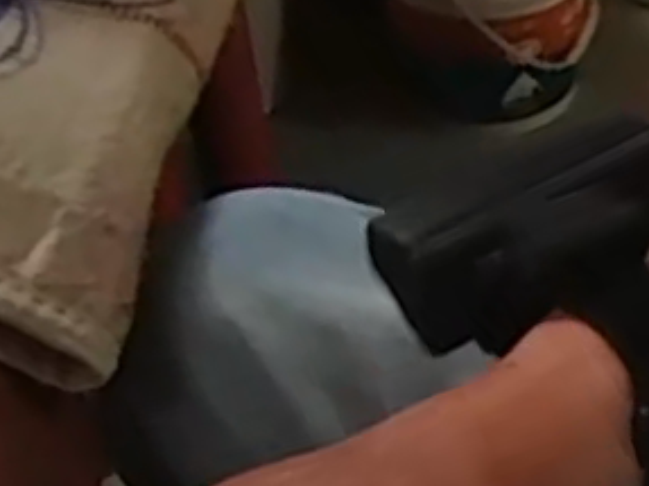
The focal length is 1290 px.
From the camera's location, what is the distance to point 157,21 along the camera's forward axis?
0.486 m

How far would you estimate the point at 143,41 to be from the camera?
0.472 metres

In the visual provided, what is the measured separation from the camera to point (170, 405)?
1.397ft

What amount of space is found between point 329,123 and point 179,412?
0.804m

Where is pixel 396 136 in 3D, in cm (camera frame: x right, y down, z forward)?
(7.0, -10.0, 122.6)

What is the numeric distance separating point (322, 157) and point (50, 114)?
810 mm

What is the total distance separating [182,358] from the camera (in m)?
0.418

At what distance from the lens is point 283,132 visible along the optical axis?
1218mm

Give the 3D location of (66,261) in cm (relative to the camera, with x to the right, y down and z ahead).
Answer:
(-7.6, 0.6, 39.6)

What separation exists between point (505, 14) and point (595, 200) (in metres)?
0.902

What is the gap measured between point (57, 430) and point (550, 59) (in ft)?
2.882

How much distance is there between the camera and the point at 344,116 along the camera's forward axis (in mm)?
1206

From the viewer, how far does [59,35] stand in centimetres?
45.9

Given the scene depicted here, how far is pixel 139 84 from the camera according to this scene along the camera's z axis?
44.9cm

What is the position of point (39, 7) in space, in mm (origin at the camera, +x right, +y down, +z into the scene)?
(-98, -82, 471)

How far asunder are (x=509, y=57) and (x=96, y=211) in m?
0.833

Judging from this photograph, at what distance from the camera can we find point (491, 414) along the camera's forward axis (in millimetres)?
244
